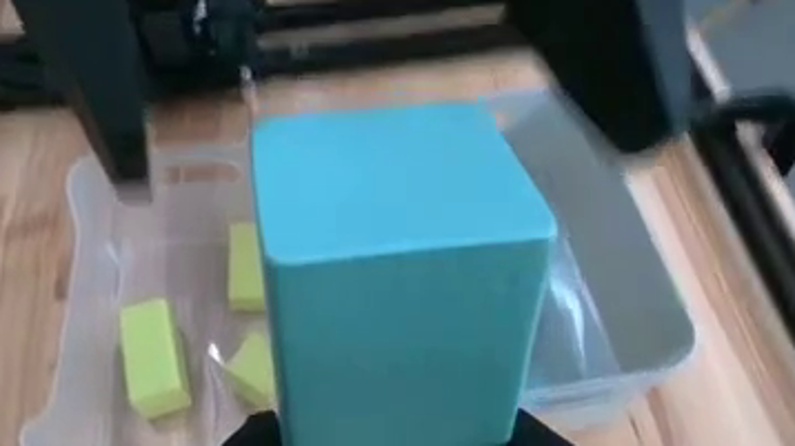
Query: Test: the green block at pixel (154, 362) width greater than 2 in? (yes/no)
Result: no
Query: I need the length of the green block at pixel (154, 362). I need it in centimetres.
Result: It comes to about 6.8 cm.
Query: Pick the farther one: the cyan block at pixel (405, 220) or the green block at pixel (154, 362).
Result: The farther one is the green block.
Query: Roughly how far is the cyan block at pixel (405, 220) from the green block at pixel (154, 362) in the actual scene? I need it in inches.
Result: Close to 13.8 in.
